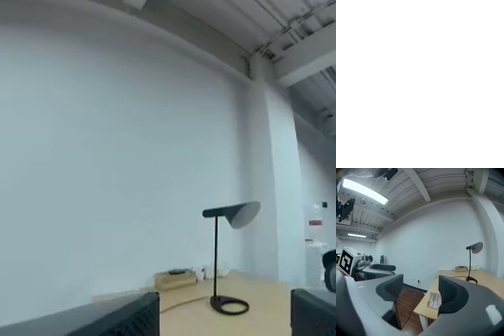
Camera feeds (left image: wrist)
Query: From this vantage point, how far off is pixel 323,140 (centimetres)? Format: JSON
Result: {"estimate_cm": 250.7}
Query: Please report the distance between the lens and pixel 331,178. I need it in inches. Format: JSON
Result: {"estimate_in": 94.6}
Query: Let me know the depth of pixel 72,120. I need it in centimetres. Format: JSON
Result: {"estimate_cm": 107.5}
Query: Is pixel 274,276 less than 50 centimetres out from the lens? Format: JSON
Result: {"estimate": false}
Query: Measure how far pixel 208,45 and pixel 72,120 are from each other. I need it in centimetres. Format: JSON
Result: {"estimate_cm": 124.2}
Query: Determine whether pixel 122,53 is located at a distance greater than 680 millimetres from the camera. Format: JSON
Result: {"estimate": true}
